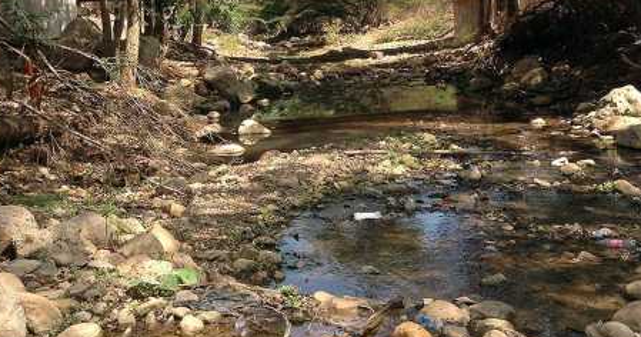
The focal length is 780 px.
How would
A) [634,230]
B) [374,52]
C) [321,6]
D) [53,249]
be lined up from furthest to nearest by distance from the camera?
1. [321,6]
2. [374,52]
3. [634,230]
4. [53,249]

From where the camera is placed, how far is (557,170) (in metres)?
10.7

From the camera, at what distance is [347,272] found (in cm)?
683

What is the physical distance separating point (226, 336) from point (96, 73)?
9.51 m

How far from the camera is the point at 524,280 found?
643cm

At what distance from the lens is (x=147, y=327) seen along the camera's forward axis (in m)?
5.28

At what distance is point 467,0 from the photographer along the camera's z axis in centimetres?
3244

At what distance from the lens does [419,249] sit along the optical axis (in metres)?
7.44

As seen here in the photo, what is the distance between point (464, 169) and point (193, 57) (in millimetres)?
15650

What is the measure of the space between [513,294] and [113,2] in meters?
14.2

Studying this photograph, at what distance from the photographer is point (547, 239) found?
7.58m

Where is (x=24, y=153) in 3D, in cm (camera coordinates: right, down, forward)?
(-364, -19, 969)

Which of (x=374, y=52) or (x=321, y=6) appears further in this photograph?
(x=321, y=6)

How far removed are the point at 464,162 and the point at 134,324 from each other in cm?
712

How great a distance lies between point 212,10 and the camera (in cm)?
2569

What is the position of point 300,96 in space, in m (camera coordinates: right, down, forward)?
(-0.55, -2.00, 21.52)

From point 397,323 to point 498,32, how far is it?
2171 cm

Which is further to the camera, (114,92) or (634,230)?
(114,92)

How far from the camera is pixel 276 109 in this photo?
19.1 metres

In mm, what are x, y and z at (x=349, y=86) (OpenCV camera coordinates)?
(864, -2475, 23396)

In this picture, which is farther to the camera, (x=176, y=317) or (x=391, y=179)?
(x=391, y=179)

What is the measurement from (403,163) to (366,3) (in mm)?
32795

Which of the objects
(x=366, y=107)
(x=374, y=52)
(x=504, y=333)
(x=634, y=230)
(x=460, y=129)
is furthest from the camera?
(x=374, y=52)
